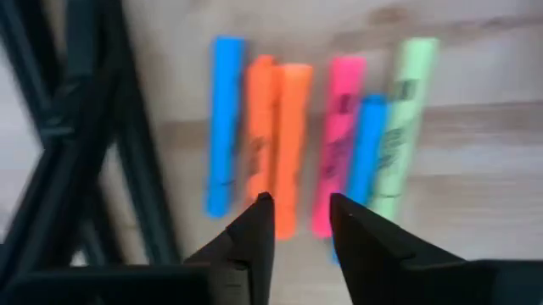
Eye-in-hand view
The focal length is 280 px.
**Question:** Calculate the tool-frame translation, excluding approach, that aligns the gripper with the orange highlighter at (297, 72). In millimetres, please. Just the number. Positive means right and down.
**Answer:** (3, -46)

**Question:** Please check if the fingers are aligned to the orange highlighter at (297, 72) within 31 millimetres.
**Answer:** no

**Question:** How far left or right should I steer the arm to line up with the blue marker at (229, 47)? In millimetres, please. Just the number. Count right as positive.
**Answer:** -37

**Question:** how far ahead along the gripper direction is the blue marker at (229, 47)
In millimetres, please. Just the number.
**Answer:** 77

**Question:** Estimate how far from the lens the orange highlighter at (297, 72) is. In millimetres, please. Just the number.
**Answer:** 160

